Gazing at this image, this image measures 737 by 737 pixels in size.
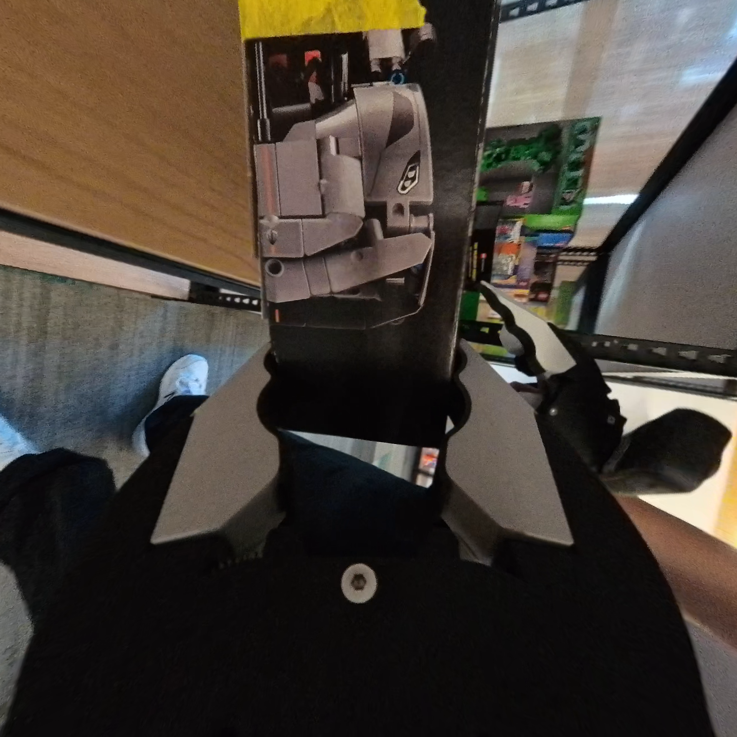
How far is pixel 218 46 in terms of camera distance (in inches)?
6.86

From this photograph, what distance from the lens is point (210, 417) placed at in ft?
0.29

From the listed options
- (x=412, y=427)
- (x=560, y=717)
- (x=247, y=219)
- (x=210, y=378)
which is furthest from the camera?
(x=210, y=378)

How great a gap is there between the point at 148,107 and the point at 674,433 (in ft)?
1.02

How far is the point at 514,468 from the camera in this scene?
2.89 inches

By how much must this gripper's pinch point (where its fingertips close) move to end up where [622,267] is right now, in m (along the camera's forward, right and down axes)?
(1.081, 1.012, -0.388)

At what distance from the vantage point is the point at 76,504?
0.47 metres

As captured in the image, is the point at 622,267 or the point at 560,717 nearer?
the point at 560,717

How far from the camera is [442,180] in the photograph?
0.09 m

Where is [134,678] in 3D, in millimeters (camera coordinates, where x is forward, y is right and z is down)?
(41, -31, 41)

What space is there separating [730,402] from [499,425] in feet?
11.57

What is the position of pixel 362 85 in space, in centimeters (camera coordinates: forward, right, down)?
(8.3, -0.1, -7.6)

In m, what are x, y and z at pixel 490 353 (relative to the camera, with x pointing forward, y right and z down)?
(0.790, 0.312, -0.038)

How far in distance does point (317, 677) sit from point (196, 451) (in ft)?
0.19

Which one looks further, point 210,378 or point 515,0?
point 210,378

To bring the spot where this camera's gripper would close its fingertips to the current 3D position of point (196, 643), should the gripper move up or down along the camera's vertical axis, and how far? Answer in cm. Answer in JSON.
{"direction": "down", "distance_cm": 5.4}

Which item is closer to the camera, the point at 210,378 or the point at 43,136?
the point at 43,136

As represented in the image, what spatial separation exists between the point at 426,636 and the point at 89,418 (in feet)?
3.09

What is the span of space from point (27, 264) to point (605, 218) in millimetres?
1710

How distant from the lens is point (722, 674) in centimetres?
29.6

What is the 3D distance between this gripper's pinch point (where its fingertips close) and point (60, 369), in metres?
0.82

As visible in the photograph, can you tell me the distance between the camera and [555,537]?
0.197ft

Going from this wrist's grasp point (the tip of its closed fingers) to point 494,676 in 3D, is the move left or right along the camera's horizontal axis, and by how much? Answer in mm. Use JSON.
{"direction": "right", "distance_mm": 17}

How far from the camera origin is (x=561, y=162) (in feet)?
2.33

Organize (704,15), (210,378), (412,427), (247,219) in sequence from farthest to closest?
(210,378) → (704,15) → (247,219) → (412,427)

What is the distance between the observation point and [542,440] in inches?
3.19

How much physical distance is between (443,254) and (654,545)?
348 millimetres
